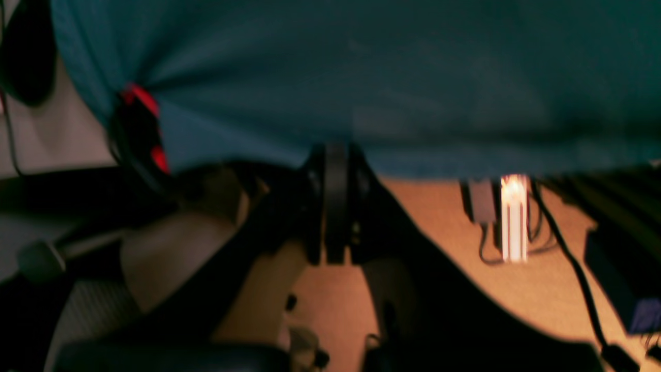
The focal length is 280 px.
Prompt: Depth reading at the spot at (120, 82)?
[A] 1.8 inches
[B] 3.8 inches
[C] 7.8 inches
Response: [C] 7.8 inches

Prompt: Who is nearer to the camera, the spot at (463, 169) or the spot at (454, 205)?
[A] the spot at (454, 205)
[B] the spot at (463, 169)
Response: [B] the spot at (463, 169)

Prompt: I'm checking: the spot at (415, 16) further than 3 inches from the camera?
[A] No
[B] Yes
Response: [B] Yes

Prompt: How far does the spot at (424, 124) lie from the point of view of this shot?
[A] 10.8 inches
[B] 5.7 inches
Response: [B] 5.7 inches

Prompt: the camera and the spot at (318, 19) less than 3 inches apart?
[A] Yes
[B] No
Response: [B] No

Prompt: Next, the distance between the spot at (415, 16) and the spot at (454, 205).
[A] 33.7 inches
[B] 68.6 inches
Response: [A] 33.7 inches

